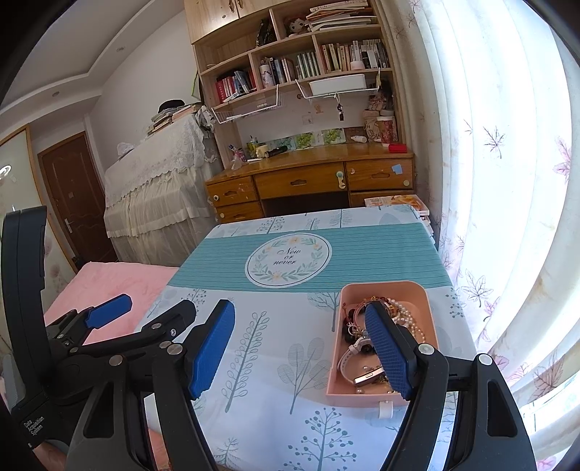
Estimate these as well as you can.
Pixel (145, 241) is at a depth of 152.2cm.
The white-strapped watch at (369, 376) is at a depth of 22.0cm.
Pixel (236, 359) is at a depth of 30.6cm.
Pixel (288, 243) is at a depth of 56.0cm.
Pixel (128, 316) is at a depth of 63.2cm.
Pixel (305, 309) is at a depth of 36.8cm.
